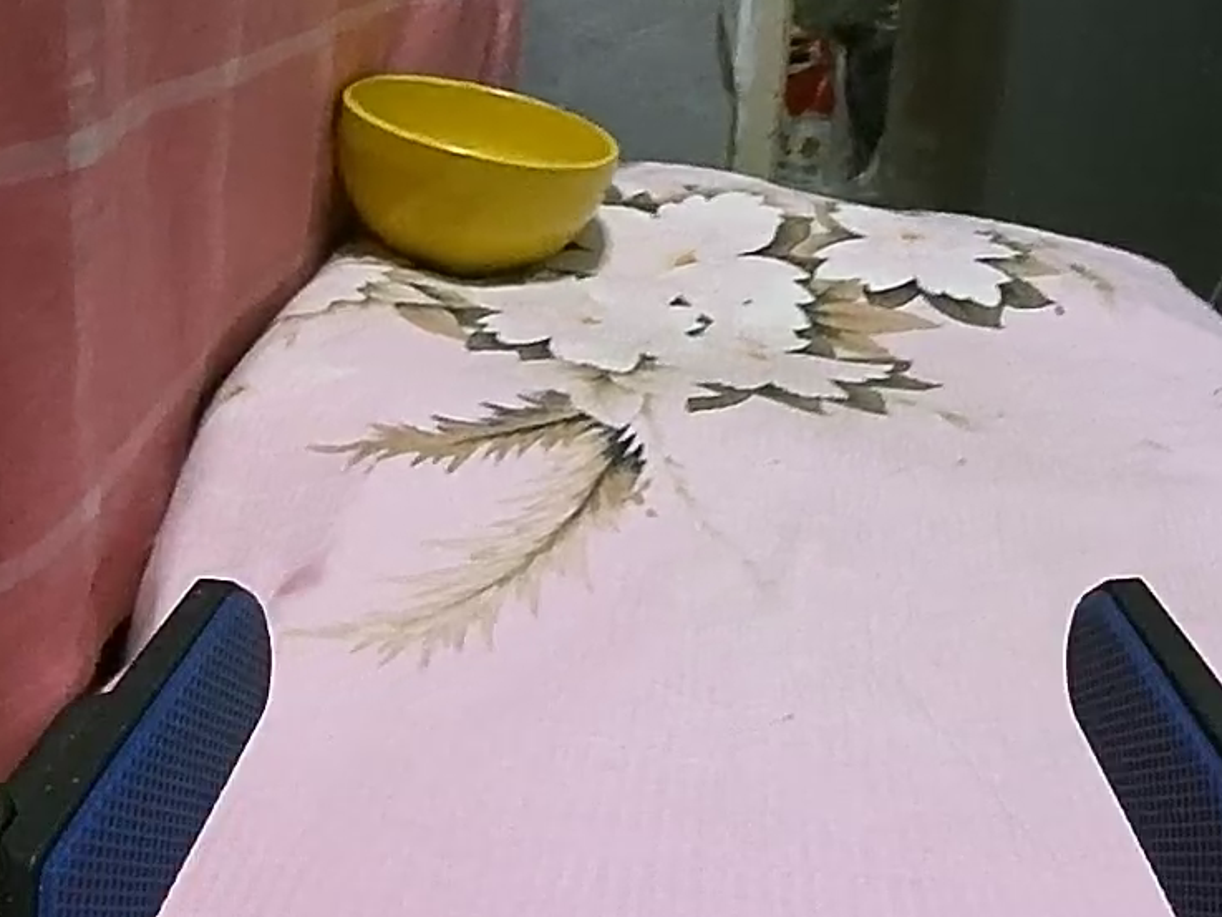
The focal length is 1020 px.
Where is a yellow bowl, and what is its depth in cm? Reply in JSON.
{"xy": [463, 174], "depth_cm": 43.1}
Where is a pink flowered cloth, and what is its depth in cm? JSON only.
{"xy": [665, 892], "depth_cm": 18.0}
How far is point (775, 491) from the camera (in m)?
0.311
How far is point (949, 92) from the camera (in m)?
1.465
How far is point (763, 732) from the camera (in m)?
0.224
